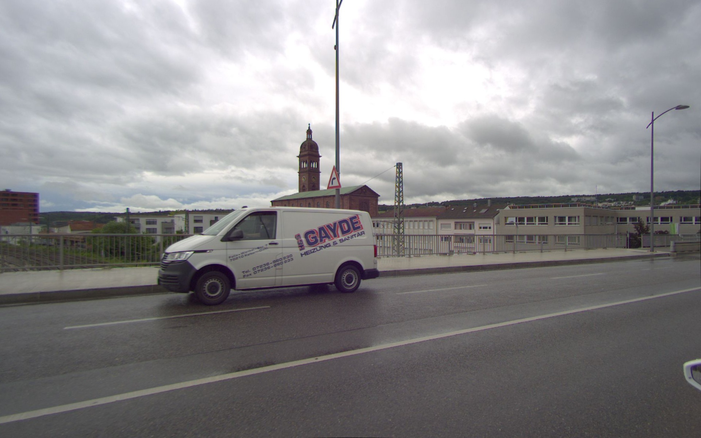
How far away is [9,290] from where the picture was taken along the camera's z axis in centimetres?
717

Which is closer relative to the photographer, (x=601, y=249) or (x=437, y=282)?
(x=437, y=282)

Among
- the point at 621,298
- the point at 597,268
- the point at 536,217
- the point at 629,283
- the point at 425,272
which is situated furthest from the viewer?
the point at 536,217

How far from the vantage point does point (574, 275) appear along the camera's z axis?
1079 cm

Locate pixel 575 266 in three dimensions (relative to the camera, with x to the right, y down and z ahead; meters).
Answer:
(8.48, 1.65, 13.74)

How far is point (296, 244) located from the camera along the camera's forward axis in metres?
7.73

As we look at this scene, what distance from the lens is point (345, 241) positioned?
8324 millimetres

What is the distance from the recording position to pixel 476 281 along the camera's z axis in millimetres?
9630

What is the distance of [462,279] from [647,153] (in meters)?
21.2

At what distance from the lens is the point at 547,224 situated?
6404 cm

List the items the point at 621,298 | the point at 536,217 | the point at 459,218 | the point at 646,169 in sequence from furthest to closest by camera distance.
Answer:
the point at 459,218
the point at 536,217
the point at 646,169
the point at 621,298

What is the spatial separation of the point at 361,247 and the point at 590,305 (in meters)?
4.65

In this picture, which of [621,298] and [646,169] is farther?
[646,169]

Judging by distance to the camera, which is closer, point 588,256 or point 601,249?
point 588,256

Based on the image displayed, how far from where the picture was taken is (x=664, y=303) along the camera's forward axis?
683cm

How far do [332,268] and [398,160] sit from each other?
2832cm

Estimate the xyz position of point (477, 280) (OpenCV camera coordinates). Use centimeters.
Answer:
(337, 153, 976)

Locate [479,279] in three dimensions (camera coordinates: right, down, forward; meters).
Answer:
(3.50, 1.53, 9.93)

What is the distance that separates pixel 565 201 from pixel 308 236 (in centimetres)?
6764

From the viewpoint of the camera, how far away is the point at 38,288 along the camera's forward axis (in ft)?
24.3

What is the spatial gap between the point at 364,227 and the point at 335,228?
81 centimetres

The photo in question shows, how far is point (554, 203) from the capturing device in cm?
6313

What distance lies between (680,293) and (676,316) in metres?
2.93
